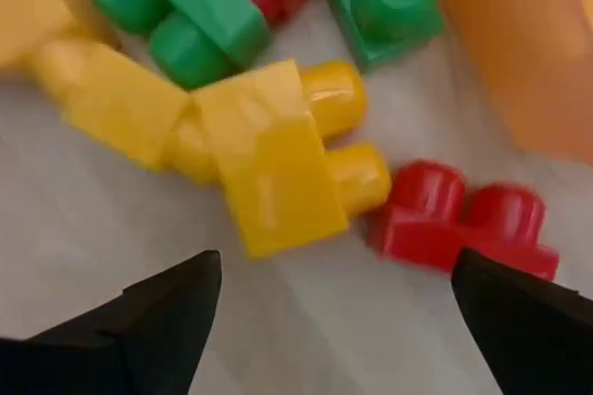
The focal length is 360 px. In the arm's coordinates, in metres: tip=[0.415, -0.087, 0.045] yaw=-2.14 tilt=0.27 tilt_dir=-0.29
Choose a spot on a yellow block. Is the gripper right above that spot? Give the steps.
Yellow block: at (270, 165)
Where the gripper would land: (336, 239)
Offset right in the image ≈ -0.025 m
Offset up in the image ≈ 0.028 m
Image right, in the arm's axes = (cos(yaw), sin(yaw)) = (cos(-2.14), sin(-2.14)) = (-0.539, -0.842)
Image up, in the arm's axes = (-sin(yaw), cos(yaw)) = (0.842, -0.539)
Move = offset right * image right + offset up * image up = -0.025 * (-0.539, -0.842) + 0.028 * (0.842, -0.539) = (0.037, 0.006) m
New position = tip + move = (0.415, -0.087) + (0.037, 0.006) = (0.452, -0.081) m
Length of the move = sqrt(0.037^2 + 0.006^2) = 0.037 m
Lined up (within 0.02 m)? 0.037 >= 0.02, so no
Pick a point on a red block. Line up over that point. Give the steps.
Red block: at (462, 224)
Where the gripper would land: (336, 239)
Offset right in the image ≈ 0.052 m
Offset up in the image ≈ 0.004 m
Image right, in the arm's axes = (cos(yaw), sin(yaw)) = (cos(-2.14), sin(-2.14)) = (-0.539, -0.842)
Image up, in the arm's axes = (-sin(yaw), cos(yaw)) = (0.842, -0.539)
Move = offset right * image right + offset up * image up = 0.052 * (-0.539, -0.842) + 0.004 * (0.842, -0.539) = (-0.025, -0.046) m
New position = tip + move = (0.415, -0.087) + (-0.025, -0.046) = (0.390, -0.133) m
Length of the move = sqrt((-0.025)^2 + (-0.046)^2) = 0.052 m
Lined up already (within 0.02 m)? 0.052 >= 0.02, so no
